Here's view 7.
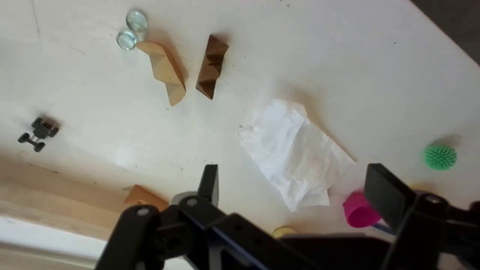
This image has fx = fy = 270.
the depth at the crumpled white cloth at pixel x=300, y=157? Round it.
37cm
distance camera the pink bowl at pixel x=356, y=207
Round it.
42cm
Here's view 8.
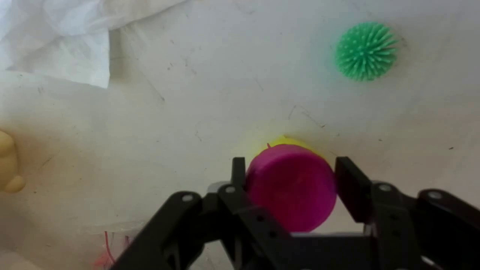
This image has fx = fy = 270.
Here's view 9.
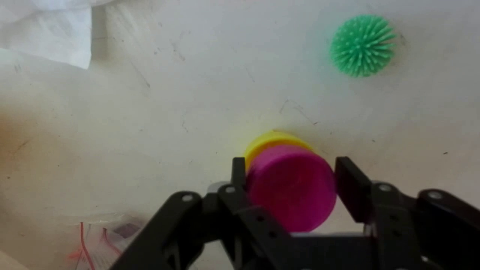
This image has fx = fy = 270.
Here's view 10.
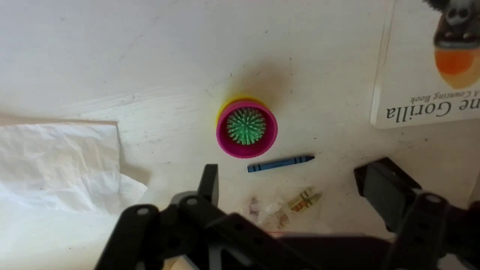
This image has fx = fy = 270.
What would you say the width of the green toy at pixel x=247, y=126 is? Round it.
4cm
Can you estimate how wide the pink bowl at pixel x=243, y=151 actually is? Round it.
6cm
